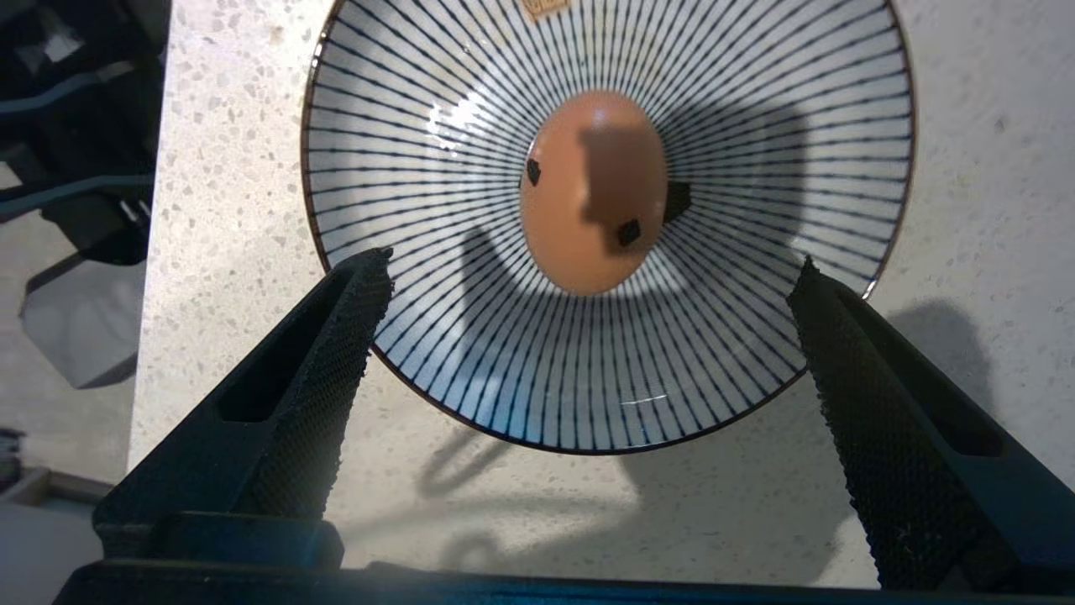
In the image, should the egg move up or down to reach the blue-striped dish @ x=767, y=81? -> up
Moving the blue-striped dish @ x=767, y=81 horizontally to reach the egg: right or left? -> left
is a 3 cm opening between the fingers too small for the egg? -> yes
